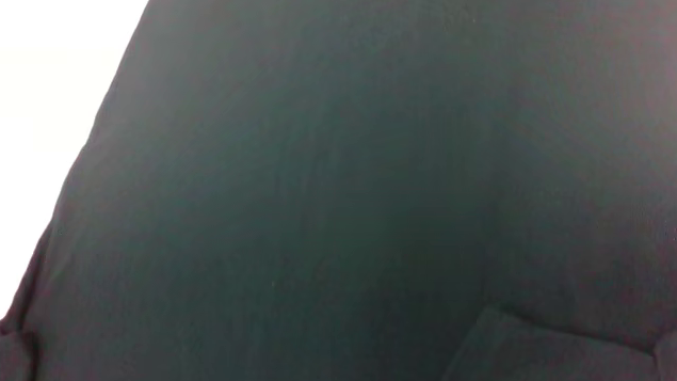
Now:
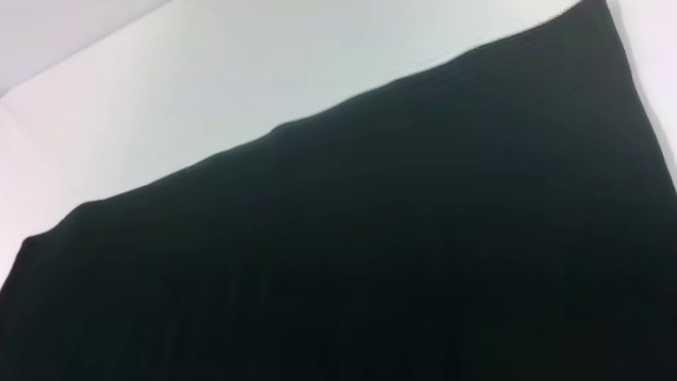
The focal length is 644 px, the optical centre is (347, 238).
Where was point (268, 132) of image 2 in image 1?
out of view
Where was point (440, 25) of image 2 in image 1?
out of view
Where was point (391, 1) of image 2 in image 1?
out of view
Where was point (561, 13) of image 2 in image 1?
out of view
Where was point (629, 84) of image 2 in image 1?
out of view
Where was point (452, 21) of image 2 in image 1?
out of view
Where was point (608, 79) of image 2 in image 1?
out of view
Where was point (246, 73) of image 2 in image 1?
out of view
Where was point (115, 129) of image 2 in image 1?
out of view
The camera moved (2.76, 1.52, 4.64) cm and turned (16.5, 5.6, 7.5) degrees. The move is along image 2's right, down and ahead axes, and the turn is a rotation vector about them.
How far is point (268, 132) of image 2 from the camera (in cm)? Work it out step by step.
Same point in image 1: out of view, so can't triangulate
Depth by eye ≈ 53.0 cm
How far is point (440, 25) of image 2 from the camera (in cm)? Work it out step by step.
Same point in image 1: out of view, so can't triangulate
Depth by eye ≈ 49.8 cm
